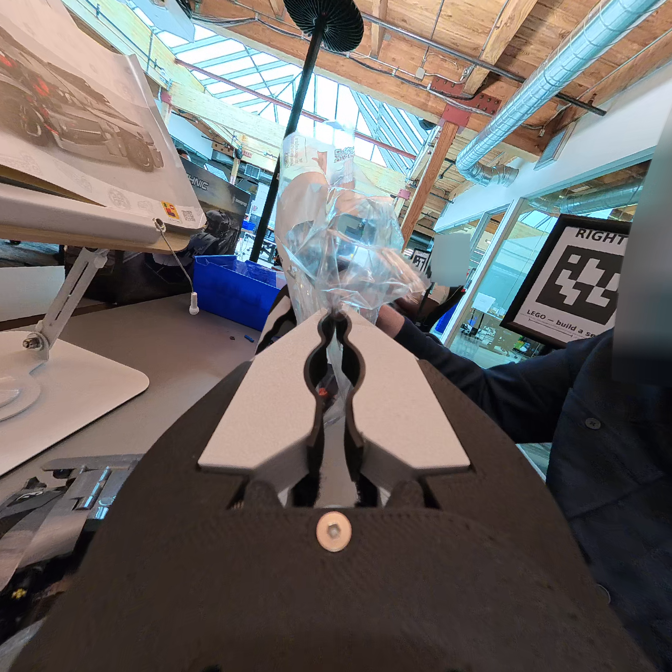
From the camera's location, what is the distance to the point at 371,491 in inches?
11.35

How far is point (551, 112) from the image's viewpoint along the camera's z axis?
11.287 ft

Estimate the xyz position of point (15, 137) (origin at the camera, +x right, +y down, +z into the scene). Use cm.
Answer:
(-19.3, -12.0, 17.0)

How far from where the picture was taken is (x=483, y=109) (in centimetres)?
351.6

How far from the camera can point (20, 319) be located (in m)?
0.35

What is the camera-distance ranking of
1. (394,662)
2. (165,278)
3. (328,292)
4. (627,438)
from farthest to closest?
(165,278) > (627,438) > (328,292) > (394,662)

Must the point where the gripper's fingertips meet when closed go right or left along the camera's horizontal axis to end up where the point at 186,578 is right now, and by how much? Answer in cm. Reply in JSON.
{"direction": "left", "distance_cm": 2.3}

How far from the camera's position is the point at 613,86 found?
106.47 inches

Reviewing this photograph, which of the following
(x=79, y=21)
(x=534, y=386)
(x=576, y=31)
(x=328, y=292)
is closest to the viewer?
(x=328, y=292)

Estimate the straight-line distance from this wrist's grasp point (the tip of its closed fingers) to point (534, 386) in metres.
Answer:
0.41

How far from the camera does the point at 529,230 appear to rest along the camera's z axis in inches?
139.21

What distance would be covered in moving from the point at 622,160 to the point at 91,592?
3.62m

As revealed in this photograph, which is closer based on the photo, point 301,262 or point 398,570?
point 398,570

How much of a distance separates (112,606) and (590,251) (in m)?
0.92

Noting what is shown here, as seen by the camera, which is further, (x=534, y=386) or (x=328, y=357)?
(x=534, y=386)

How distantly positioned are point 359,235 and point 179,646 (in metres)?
0.14

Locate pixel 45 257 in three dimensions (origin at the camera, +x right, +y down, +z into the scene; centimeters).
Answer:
(-235.9, -63.6, 229.1)

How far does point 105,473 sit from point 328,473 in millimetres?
196

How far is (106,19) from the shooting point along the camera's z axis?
14.641 ft

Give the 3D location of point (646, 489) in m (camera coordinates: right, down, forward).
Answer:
(0.288, 0.142, 0.261)

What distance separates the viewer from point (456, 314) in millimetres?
4344

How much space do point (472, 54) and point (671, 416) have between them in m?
4.58

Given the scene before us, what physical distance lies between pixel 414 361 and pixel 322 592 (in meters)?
0.07

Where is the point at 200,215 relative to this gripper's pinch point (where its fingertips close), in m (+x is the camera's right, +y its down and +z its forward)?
(-0.155, -0.121, 0.169)

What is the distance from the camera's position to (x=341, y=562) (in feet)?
0.15

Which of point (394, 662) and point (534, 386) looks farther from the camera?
point (534, 386)

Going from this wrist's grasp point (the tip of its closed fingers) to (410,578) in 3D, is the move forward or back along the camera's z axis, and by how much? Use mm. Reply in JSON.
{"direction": "back", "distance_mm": 108}
